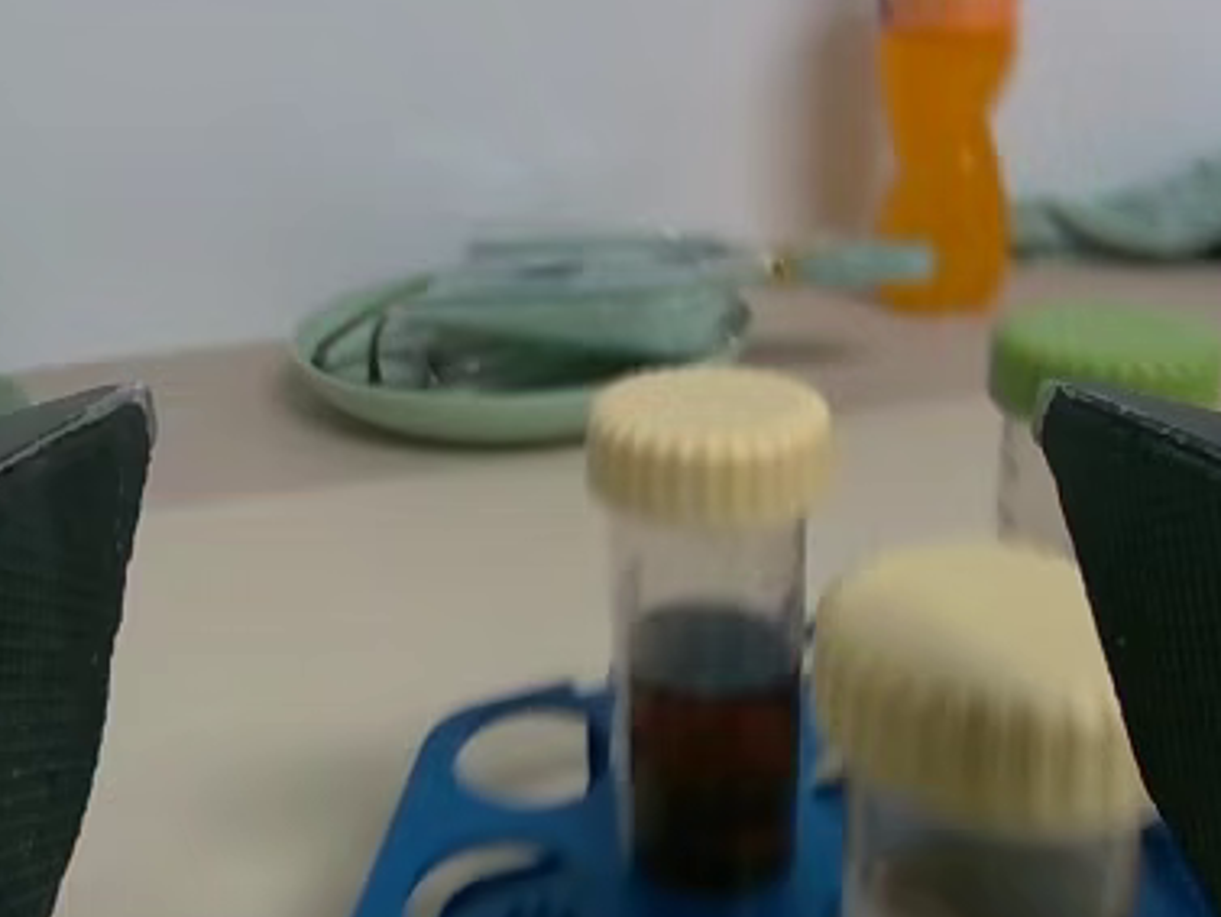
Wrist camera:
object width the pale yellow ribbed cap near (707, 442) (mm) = 32
